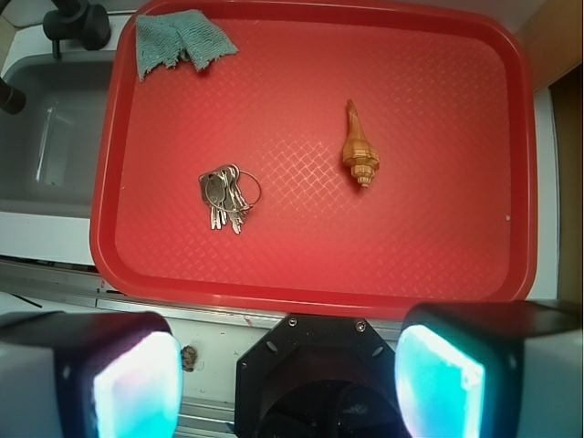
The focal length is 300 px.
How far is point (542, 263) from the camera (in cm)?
28.0
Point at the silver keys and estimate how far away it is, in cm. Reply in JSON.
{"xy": [226, 195], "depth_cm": 28.0}
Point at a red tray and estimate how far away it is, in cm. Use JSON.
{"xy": [511, 164], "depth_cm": 28.6}
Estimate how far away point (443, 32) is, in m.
0.296
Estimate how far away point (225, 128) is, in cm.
29.4
